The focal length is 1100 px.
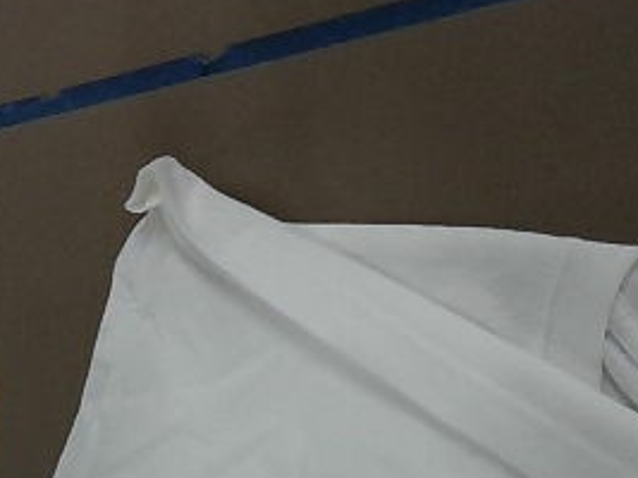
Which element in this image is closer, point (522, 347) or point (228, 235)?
point (522, 347)

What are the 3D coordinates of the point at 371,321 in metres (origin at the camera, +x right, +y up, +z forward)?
(0.019, -0.030, 0.403)

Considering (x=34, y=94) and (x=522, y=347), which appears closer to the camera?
(x=522, y=347)

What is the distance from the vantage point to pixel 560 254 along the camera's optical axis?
387 mm

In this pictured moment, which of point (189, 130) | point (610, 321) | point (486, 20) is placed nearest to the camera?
point (610, 321)

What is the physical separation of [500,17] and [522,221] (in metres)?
0.07

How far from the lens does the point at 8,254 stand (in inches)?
18.50

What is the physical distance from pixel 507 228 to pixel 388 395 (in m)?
0.07

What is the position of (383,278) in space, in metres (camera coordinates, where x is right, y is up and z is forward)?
(0.023, -0.014, 0.404)

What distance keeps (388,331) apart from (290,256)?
47 millimetres

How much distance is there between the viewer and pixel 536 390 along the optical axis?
0.38m

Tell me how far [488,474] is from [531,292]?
66 millimetres

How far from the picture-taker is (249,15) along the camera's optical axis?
0.44 metres

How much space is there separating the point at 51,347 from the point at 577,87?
0.23 m

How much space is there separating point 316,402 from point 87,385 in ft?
0.32

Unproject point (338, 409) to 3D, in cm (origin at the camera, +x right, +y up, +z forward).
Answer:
(0.7, -6.3, 40.7)

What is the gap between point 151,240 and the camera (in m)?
0.44

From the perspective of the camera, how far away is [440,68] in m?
0.41

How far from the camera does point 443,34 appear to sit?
1.351 feet

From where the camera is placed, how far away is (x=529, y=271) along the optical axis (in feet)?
1.28

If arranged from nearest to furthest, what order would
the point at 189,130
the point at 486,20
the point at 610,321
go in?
1. the point at 610,321
2. the point at 486,20
3. the point at 189,130

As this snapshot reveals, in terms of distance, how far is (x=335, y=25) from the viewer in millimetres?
427

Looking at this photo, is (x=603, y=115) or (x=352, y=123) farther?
(x=352, y=123)
